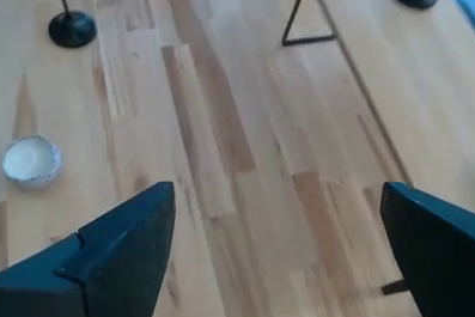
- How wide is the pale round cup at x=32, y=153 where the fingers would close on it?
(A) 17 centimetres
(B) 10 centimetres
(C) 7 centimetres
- C
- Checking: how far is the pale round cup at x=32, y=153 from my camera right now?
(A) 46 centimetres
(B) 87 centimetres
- A
